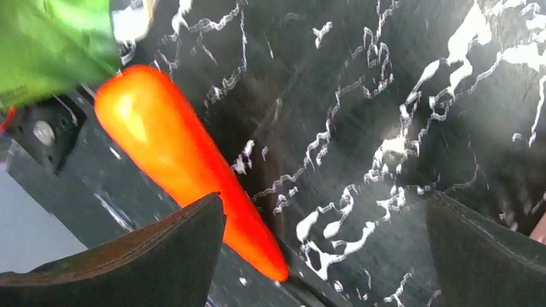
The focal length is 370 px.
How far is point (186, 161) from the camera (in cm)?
20.8
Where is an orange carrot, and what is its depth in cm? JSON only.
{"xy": [147, 117], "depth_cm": 19.3}
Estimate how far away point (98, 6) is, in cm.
17.4
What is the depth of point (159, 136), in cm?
19.8
